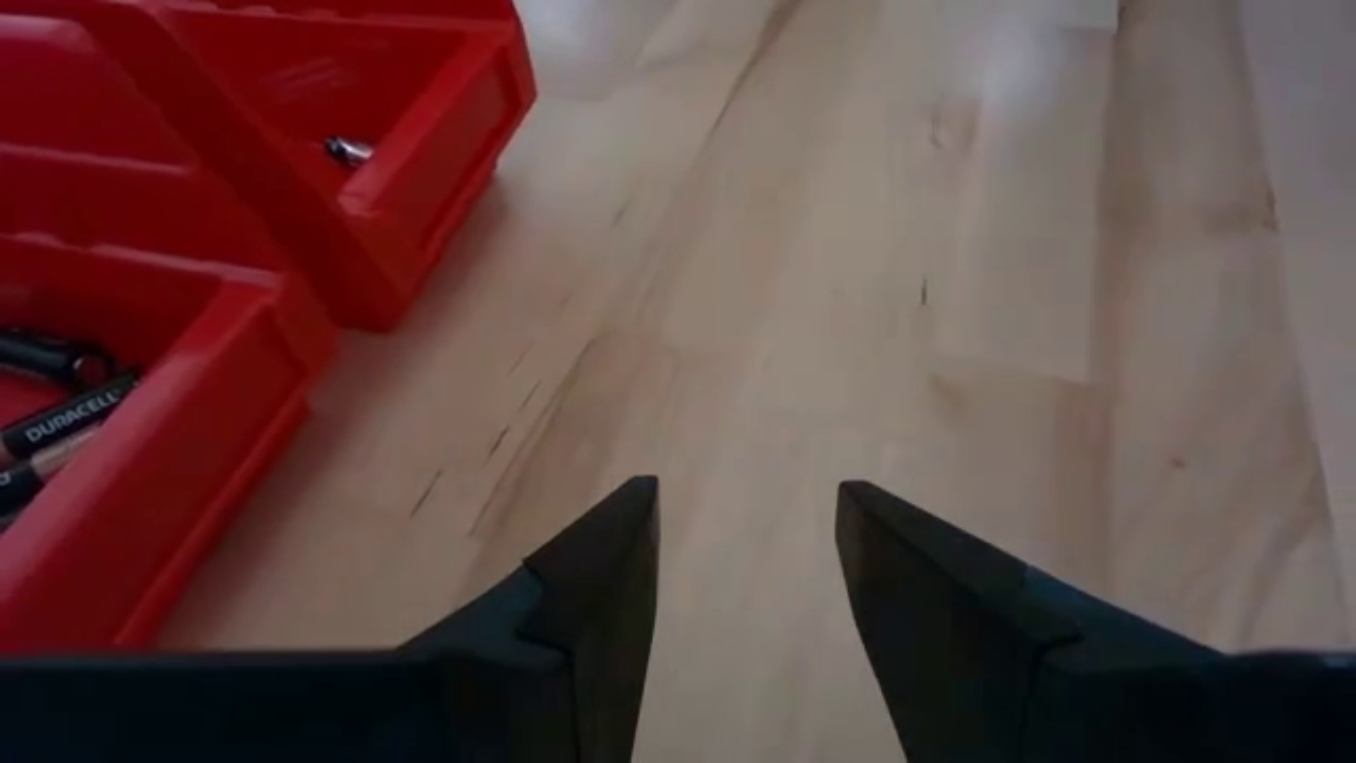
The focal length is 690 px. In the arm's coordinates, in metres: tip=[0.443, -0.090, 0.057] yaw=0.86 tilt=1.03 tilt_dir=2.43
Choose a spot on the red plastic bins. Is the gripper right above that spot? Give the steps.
Red plastic bins: at (278, 191)
Going straight down, the gripper lands at: (731, 624)
Error right in the image ≈ -0.097 m
Error up in the image ≈ 0.071 m
Image right, in the arm's axes = (cos(yaw), sin(yaw)) = (cos(0.86), sin(0.86)) = (0.652, 0.758)
Image up, in the arm's axes = (-sin(yaw), cos(yaw)) = (-0.758, 0.652)
Move = error right × image right + error up × image up = -0.097 × (0.652, 0.758) + 0.071 × (-0.758, 0.652) = (-0.117, -0.027) m
Goal = tip + move = (0.443, -0.090) + (-0.117, -0.027) = (0.326, -0.117) m
Length of the move = √((-0.117)² + (-0.027)²) = 0.120 m
Lined up (within 0.02 m)? 0.120 ≥ 0.02, so no
